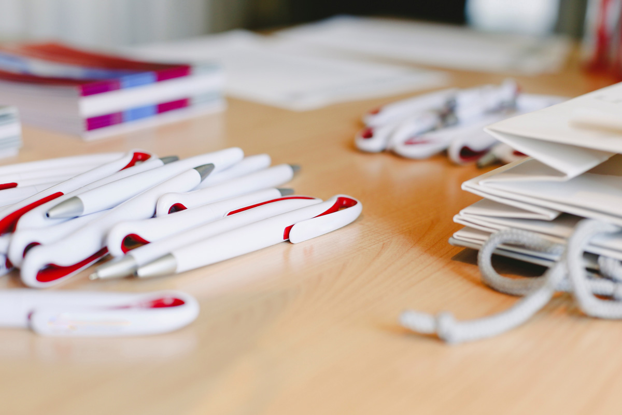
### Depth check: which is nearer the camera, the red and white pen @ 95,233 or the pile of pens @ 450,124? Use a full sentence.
Depth-wise, of the red and white pen @ 95,233 and the pile of pens @ 450,124, the nearer is the red and white pen.

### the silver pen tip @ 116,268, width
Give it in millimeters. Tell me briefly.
Measured across, the silver pen tip @ 116,268 comes to 9 millimeters.

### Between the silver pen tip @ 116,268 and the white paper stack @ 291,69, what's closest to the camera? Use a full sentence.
From the camera's viewpoint, the closer of the silver pen tip @ 116,268 and the white paper stack @ 291,69 is the silver pen tip.

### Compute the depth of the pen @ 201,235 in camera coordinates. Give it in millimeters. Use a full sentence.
The range from the camera to the pen @ 201,235 is 487 millimeters.

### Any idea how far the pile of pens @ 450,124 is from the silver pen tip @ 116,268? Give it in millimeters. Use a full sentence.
The estimated distance from the silver pen tip @ 116,268 to the pile of pens @ 450,124 is 367 millimeters.

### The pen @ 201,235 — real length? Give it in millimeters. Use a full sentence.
Judging from the image, the pen @ 201,235 is about 128 millimeters long.

